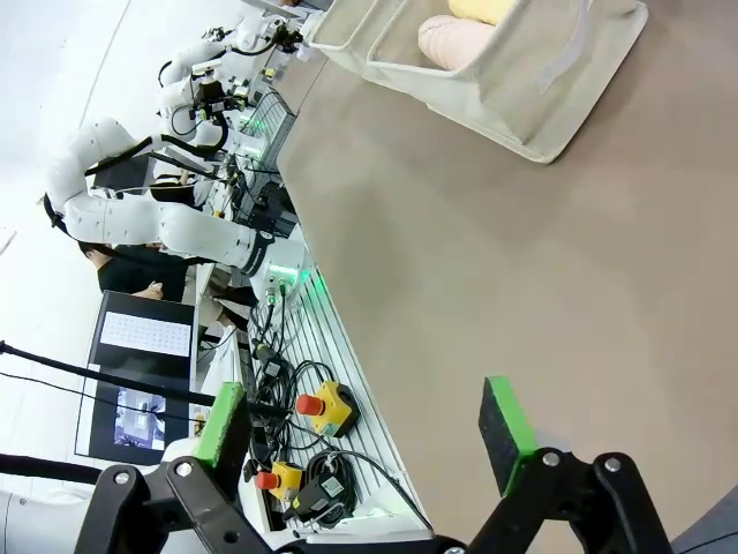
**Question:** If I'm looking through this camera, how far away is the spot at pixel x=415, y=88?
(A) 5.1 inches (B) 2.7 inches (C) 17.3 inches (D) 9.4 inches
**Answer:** (C)

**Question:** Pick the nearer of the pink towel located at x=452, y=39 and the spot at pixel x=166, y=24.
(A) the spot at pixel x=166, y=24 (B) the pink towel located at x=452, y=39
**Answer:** (B)

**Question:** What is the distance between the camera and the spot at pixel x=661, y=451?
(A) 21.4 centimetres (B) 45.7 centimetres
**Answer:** (A)

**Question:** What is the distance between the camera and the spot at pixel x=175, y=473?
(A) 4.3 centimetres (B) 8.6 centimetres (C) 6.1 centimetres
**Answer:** (B)

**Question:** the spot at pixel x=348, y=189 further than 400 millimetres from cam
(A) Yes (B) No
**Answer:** (A)

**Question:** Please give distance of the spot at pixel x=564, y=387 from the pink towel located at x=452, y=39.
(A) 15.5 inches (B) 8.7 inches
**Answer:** (A)

